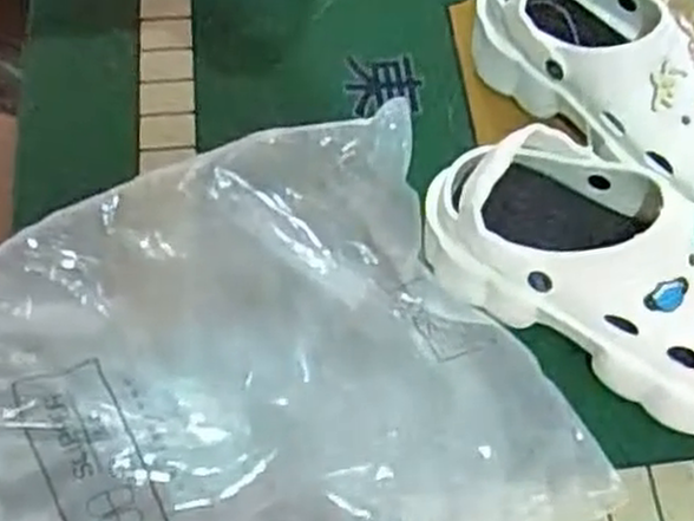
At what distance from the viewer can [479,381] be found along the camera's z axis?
21.63 inches

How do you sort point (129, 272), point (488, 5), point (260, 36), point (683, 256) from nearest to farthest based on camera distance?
1. point (683, 256)
2. point (129, 272)
3. point (488, 5)
4. point (260, 36)

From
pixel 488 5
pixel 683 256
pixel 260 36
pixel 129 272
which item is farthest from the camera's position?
pixel 260 36

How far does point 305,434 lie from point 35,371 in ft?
0.517

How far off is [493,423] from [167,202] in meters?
0.241

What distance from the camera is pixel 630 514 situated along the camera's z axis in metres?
0.544

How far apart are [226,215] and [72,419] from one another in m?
0.148

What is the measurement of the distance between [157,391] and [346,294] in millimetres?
124

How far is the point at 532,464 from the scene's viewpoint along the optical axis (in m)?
0.542

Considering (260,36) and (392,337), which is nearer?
(392,337)

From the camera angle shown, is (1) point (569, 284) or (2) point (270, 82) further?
(2) point (270, 82)

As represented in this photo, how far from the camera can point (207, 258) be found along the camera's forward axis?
22.73 inches

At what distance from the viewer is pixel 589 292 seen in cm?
53.6

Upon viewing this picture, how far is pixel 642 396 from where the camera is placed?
55.4 centimetres

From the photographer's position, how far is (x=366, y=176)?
609 mm

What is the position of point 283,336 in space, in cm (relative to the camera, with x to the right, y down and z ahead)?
(-3.8, 4.5, 56.7)

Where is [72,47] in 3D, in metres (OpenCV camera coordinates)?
(-0.204, -0.159, 0.708)

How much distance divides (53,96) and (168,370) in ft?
0.804

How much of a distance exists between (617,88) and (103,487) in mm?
393

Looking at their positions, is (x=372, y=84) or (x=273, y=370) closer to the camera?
(x=273, y=370)

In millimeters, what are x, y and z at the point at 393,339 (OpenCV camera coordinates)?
(28, 47, 553)

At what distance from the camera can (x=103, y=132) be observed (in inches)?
26.66

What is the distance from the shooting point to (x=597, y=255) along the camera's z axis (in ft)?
1.731
